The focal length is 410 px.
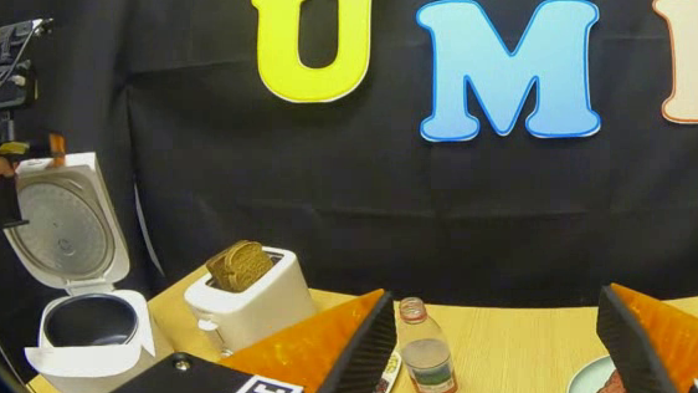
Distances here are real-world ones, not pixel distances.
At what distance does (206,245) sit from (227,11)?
0.660m

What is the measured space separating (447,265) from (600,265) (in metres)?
0.319

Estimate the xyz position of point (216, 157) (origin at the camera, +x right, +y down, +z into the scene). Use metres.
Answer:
(-0.337, -0.093, 0.962)

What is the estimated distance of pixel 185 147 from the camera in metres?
0.961

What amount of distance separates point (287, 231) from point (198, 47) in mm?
541

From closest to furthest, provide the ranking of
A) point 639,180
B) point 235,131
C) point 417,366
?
1. point 417,366
2. point 639,180
3. point 235,131

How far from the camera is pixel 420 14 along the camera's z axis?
27.55 inches

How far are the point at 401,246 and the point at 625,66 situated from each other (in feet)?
2.028

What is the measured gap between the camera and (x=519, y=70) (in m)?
0.647

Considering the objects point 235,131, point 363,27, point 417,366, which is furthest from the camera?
point 235,131

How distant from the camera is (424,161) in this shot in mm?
777

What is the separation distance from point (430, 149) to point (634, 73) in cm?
43.3

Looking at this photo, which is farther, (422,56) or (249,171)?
(249,171)

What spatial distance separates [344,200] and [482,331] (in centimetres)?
41.6

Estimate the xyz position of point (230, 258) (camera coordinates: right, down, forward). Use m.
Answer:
(-0.192, 0.112, 0.608)

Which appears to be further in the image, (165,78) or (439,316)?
(165,78)

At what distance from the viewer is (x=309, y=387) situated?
0.315ft

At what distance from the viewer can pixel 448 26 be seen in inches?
26.86

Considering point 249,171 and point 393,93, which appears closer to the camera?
point 393,93

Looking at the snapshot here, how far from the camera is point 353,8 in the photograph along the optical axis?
74.8cm

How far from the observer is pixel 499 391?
0.496 meters

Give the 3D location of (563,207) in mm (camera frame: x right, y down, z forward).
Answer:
(402, 34, 684)

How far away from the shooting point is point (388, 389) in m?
0.546
